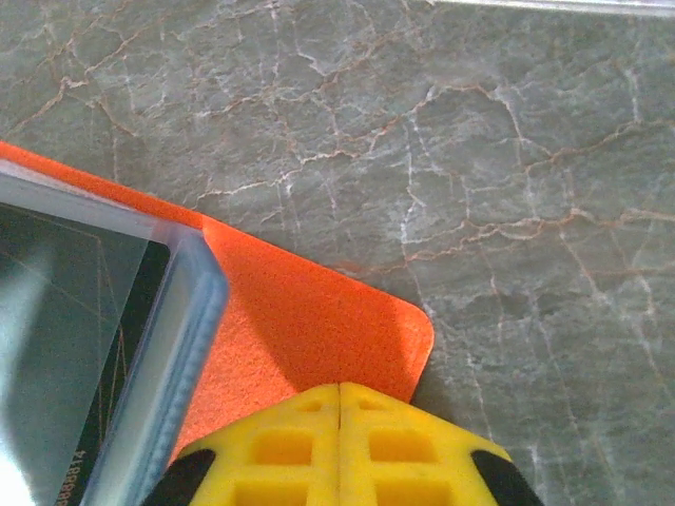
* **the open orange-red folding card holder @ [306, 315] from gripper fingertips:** 0.9 in
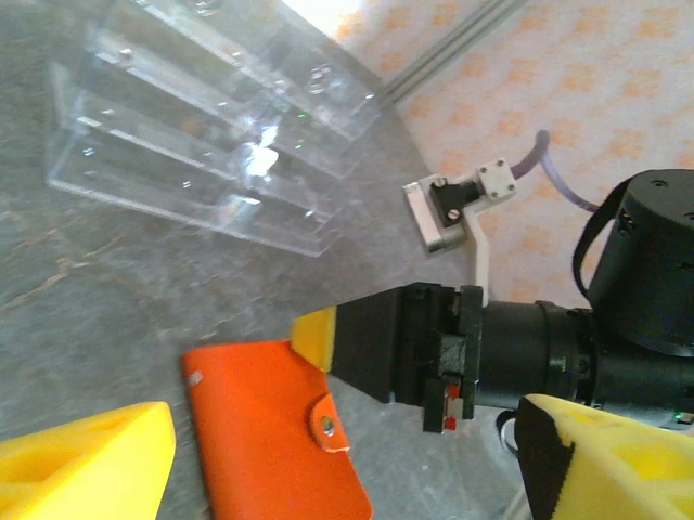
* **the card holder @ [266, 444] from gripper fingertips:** 4.9 in
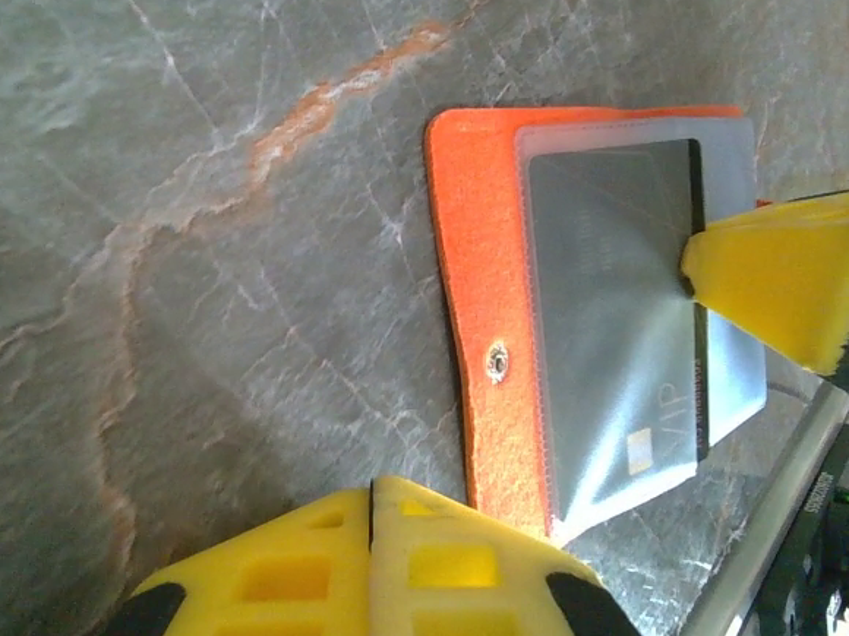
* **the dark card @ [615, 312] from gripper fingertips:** 3.1 in
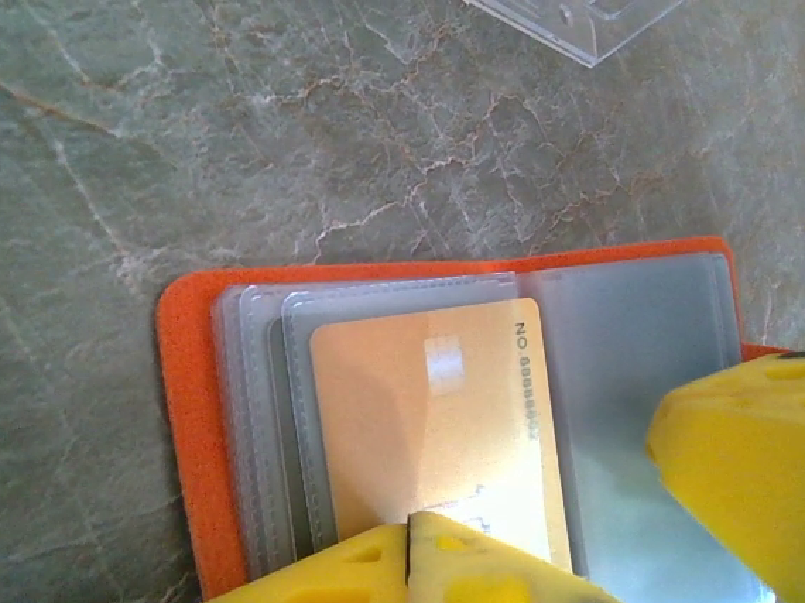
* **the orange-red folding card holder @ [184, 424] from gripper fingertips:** 1.7 in
